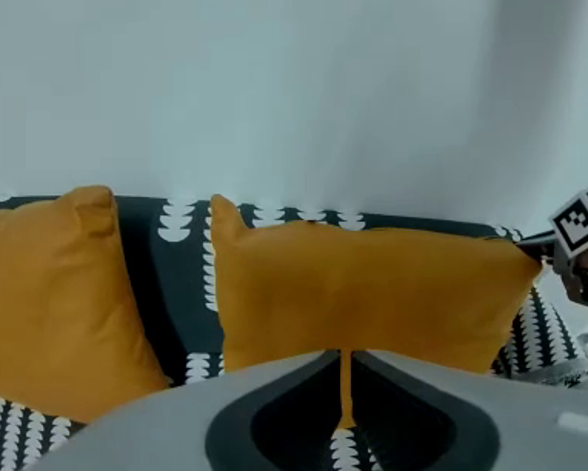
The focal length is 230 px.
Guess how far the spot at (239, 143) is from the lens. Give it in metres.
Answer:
0.325 m
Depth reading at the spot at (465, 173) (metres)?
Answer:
0.354 m
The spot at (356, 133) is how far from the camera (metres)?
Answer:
0.318 m
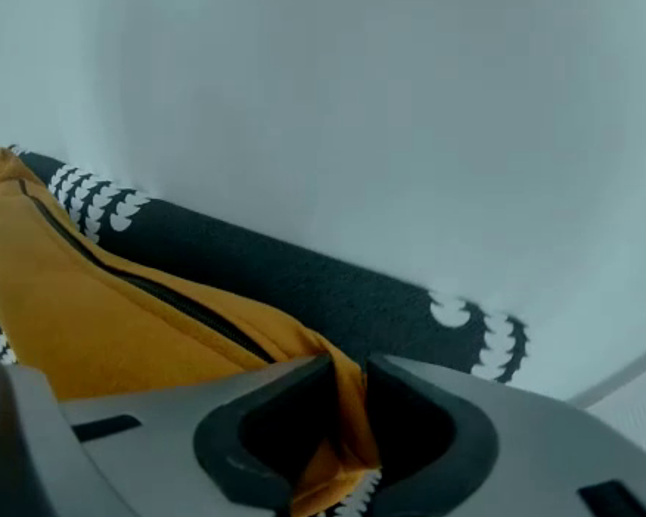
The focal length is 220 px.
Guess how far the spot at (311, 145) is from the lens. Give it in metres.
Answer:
0.171 m
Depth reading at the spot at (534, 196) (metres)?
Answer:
0.131 m
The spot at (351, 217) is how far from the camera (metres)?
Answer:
0.200 m
